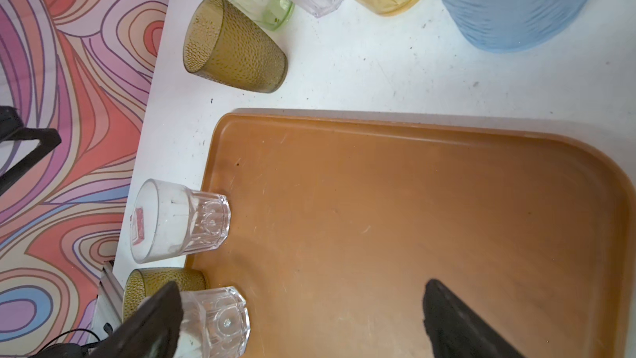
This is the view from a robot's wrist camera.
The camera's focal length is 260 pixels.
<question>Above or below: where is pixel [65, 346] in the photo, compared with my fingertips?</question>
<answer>Below.</answer>
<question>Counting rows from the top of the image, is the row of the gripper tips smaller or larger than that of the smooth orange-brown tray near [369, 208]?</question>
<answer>Larger.</answer>
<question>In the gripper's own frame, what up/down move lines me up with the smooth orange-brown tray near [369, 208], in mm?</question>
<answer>51mm down.</answer>
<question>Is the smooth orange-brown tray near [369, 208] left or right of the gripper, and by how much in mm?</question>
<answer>60mm to the right.</answer>
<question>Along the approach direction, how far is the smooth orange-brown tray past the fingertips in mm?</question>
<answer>~106mm.</answer>
